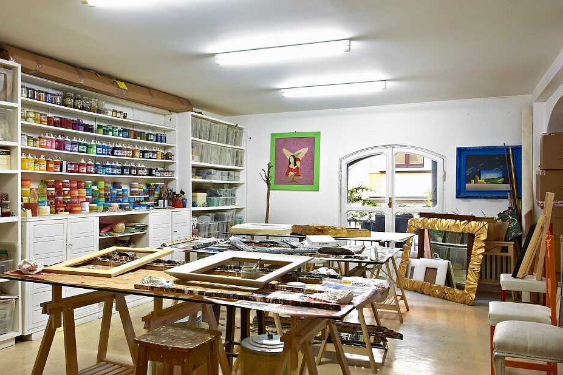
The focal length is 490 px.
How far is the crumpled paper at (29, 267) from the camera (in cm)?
314.6
